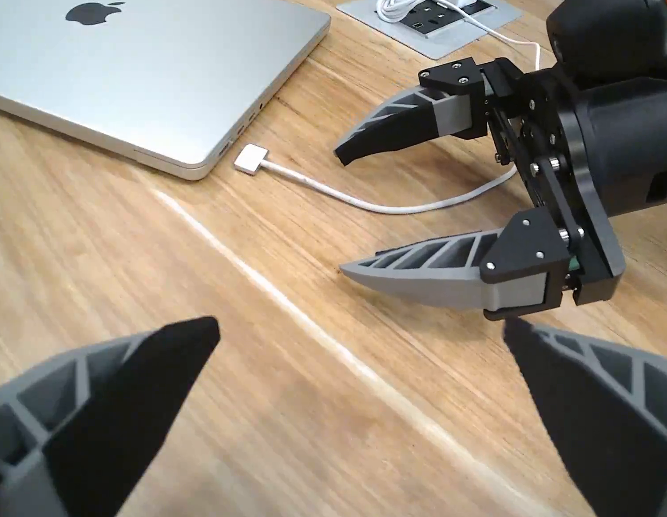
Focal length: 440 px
Which has the lower depth value, the surface at (428, 93) or the surface at (56, 380)?
Answer:
That's the surface at (56, 380).
Tell me the distance from the viewpoint to the surface at (418, 169).
Answer:
I'd estimate 266 mm.
What's the straight distance from the surface at (654, 197) over to the surface at (234, 321)?
Answer:
Roughly 192 mm.
From the viewpoint of this shot, is the surface at (234, 321) under 400 mm away?
Answer:
yes
Checking: how far is the surface at (507, 435) from my camera right now?
Answer:
Maybe 175 mm.
Is the surface at (344, 274) at less than 100 mm from the camera?
Answer:
no
What distance separates the surface at (654, 197) from the camera?
Answer:
The camera is 171 mm from the surface at (654, 197).
distance the surface at (507, 435) and the surface at (56, 380)
Answer:
Roughly 166 mm.
